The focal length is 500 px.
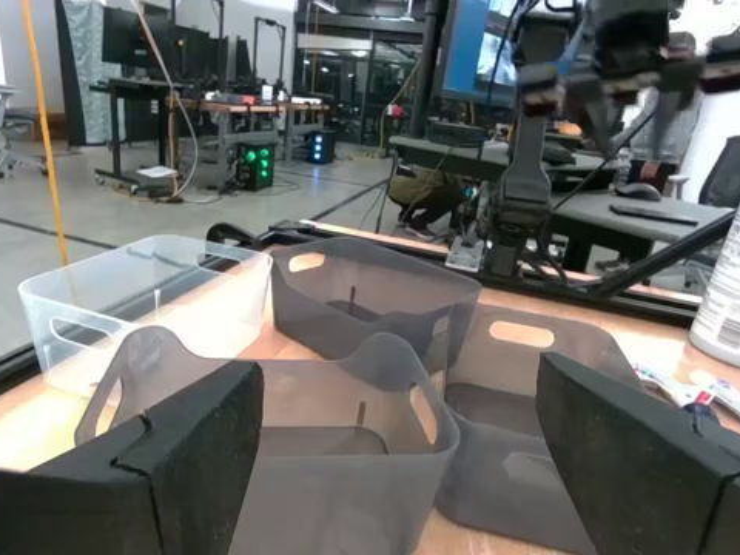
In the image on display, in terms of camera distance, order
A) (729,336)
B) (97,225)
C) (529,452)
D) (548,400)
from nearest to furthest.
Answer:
(548,400), (529,452), (729,336), (97,225)

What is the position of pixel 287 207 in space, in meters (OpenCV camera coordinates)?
(-0.670, -0.567, 4.027)

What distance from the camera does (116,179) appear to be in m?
4.16

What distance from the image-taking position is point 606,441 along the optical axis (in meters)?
0.08

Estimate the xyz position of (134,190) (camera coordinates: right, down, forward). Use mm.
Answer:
(-1929, -714, 4017)

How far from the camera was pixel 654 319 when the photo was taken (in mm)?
714

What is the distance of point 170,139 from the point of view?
4.11m

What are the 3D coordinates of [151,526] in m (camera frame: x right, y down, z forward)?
(-0.027, 0.030, 0.059)

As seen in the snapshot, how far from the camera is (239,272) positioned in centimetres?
48.7

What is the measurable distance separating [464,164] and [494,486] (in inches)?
40.62

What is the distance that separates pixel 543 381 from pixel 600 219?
1086 millimetres

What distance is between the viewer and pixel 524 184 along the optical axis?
0.70 meters

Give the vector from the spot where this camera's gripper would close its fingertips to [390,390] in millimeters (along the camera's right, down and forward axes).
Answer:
(9, 64, 264)

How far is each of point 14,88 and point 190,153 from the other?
1712 millimetres

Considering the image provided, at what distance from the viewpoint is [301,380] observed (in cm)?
38.0

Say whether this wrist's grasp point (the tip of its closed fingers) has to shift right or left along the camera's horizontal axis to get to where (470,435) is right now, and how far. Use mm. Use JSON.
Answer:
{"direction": "right", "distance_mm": 52}

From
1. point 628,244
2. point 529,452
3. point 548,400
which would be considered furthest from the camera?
point 628,244

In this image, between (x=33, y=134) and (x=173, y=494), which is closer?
(x=173, y=494)

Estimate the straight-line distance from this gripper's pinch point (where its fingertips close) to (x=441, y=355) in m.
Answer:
0.35

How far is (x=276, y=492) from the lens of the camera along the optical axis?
0.25 meters

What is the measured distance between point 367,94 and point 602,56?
4631 mm

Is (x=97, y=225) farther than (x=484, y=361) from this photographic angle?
Yes

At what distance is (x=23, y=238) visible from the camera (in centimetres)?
304.1

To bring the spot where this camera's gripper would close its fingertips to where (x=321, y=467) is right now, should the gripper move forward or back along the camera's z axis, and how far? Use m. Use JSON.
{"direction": "forward", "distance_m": 0.142}

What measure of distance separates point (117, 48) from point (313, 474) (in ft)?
14.51

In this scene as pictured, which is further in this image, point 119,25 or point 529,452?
point 119,25

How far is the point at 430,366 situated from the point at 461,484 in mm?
160
